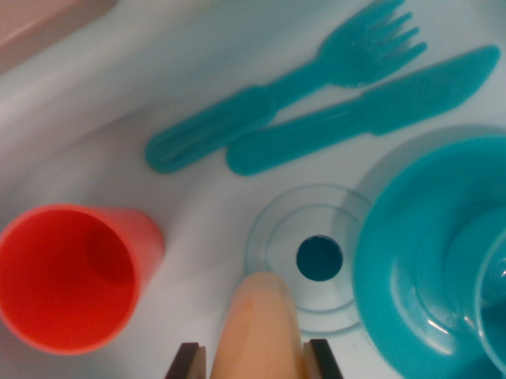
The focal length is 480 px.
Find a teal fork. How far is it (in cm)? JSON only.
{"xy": [364, 50], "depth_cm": 17.5}
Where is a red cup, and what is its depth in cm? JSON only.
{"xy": [77, 264], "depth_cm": 17.4}
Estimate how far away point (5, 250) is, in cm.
13.4
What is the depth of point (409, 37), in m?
0.176
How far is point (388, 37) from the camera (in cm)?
17.5
